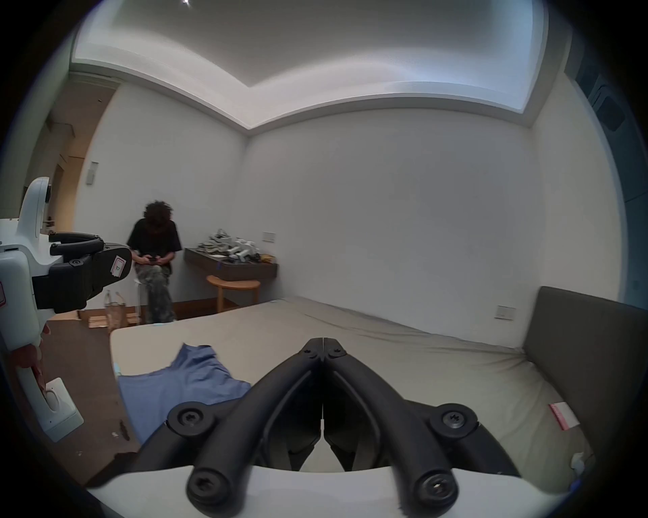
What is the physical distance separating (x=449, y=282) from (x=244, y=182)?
2.45 m

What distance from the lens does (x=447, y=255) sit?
1.18m

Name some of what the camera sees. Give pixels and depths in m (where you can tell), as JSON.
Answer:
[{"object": "blue shirt", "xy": [189, 378], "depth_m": 0.457}, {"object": "dark headboard", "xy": [588, 353]}]

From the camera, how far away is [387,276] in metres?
1.38

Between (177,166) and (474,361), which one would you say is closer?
(474,361)

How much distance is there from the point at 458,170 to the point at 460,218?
38.0 centimetres

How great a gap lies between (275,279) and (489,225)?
193.5cm

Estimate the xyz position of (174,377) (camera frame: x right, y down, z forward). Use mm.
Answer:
(-503, 398, 431)

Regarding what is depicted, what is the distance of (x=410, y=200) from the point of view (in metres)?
1.30

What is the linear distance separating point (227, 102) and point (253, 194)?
1.34m

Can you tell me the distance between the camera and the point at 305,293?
1724 millimetres

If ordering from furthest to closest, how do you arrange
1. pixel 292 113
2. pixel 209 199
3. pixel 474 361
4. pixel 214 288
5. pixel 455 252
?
pixel 214 288 → pixel 209 199 → pixel 292 113 → pixel 455 252 → pixel 474 361

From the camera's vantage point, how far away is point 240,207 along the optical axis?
2.20 m

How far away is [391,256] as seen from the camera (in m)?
1.37

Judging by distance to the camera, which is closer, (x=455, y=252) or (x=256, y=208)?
(x=455, y=252)

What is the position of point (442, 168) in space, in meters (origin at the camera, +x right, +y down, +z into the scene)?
(0.904, -0.699, 1.178)

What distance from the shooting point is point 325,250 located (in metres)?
1.63

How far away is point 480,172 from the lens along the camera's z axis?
103.0cm
